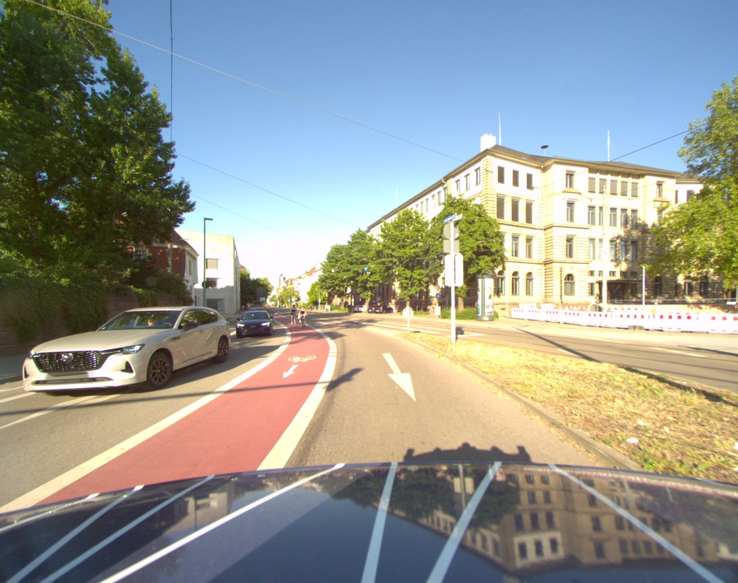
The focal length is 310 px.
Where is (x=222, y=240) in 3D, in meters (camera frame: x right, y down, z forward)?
(-24.82, -8.51, 55.57)

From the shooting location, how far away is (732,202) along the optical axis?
71.5ft

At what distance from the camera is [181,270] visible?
108 ft

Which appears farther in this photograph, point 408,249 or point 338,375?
point 408,249

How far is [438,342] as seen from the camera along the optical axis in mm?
12083

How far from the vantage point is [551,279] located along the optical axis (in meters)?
36.5

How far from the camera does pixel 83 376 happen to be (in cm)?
561

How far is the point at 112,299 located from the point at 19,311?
15.6 ft

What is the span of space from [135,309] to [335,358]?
1393 cm

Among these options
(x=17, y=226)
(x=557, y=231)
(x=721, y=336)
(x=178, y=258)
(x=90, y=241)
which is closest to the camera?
(x=721, y=336)

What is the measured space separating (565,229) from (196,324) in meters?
41.6

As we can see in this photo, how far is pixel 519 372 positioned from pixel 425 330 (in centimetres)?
1213

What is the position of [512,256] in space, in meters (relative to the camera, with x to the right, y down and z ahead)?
(18.13, -4.34, 37.01)

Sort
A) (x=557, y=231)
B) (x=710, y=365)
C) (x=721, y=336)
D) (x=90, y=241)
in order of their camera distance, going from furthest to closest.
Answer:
(x=557, y=231) > (x=90, y=241) > (x=721, y=336) > (x=710, y=365)

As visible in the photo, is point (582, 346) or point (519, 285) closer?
point (582, 346)

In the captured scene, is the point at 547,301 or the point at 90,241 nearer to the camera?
the point at 90,241

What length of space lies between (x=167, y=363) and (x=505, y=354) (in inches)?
333

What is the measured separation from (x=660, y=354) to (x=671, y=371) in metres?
2.99

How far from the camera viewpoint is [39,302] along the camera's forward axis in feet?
38.3

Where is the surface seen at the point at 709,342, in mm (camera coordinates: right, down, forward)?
(15439, 2286, 12386)

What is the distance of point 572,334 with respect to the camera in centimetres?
1617

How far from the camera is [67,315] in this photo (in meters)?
12.7

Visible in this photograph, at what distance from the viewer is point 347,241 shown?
5940 cm
